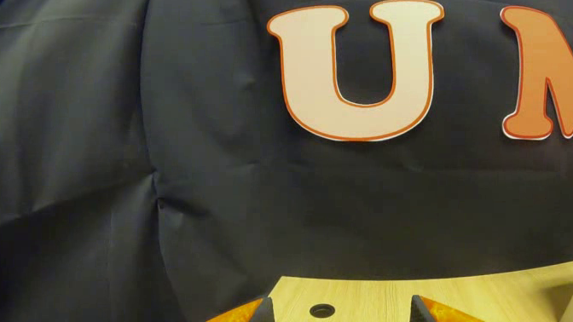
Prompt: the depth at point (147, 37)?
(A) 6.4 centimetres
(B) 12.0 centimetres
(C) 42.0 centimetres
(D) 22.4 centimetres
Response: (C)

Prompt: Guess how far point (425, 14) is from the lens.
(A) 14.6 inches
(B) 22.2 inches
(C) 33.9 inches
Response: (A)

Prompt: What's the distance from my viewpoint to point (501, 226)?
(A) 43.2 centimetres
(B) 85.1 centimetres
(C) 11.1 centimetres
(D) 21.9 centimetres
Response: (A)

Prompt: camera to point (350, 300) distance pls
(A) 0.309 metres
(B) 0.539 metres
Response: (B)

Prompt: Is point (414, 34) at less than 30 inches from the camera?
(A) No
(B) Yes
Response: (B)

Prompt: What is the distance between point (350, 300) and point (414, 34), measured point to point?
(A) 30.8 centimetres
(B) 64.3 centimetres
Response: (B)

